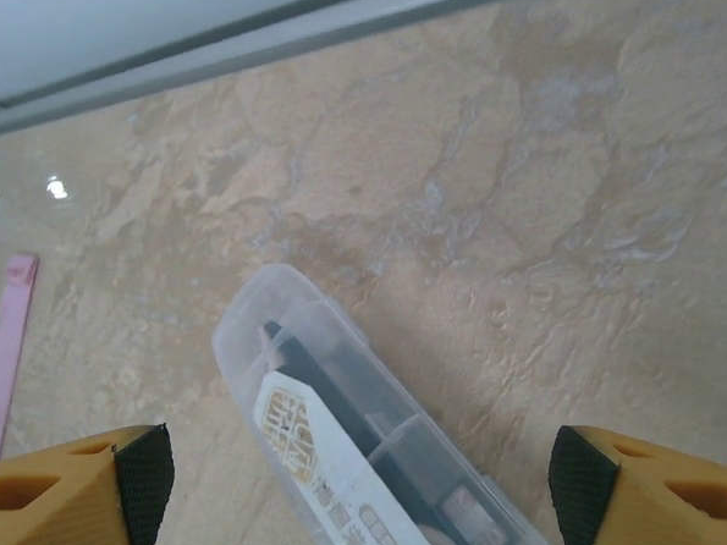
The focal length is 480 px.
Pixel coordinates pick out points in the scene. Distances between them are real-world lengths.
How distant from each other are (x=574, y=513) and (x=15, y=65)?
0.387m

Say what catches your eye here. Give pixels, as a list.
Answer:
- clear plastic case (359,449)

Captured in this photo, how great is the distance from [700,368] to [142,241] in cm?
20.4

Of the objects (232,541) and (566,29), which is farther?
(232,541)

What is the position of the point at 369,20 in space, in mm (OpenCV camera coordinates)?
(2, -89, 169)

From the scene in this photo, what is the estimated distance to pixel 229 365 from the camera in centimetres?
15.7

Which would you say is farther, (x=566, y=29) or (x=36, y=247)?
(x=36, y=247)

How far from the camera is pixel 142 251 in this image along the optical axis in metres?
0.209

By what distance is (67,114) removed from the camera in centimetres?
27.0

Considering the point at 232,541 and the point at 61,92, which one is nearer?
the point at 232,541

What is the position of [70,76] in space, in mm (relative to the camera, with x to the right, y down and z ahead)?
(-191, -127, 308)

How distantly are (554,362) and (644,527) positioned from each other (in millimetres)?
57

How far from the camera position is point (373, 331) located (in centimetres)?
14.6

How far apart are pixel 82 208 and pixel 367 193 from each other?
0.542ft

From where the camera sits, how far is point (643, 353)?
111 mm

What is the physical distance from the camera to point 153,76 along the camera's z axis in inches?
9.09

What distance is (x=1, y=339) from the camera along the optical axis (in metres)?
0.258

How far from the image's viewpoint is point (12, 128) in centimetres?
30.0
